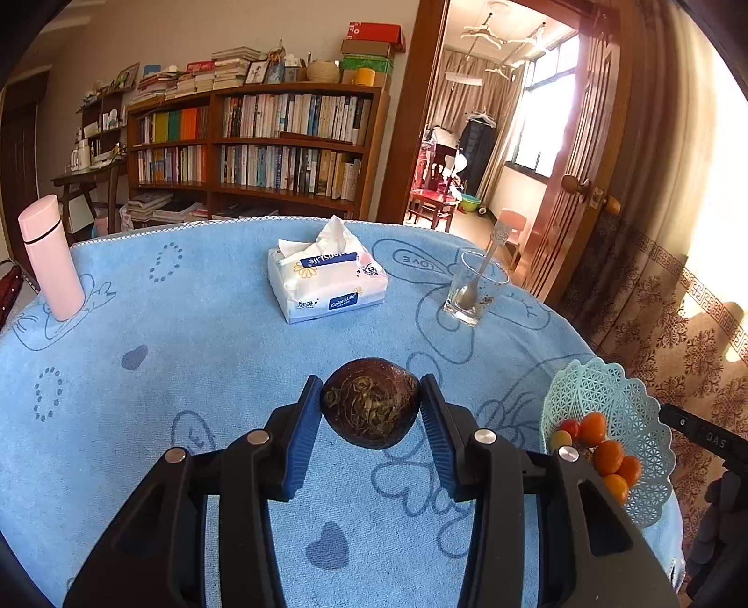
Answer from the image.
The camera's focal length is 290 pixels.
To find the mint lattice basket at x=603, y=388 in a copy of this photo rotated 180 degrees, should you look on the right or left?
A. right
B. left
B. left
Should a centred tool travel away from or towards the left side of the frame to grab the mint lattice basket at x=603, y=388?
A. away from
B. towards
A. away from
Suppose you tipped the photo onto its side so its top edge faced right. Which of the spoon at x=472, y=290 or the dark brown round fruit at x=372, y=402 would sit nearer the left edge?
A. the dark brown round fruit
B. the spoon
A. the dark brown round fruit
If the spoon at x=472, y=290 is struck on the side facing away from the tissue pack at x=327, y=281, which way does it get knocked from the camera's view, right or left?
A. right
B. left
B. left
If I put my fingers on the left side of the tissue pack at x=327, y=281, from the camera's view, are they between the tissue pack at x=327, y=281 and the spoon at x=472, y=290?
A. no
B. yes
A. no
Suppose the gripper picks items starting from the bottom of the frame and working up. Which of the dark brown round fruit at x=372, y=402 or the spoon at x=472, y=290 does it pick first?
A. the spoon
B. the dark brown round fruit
B. the dark brown round fruit
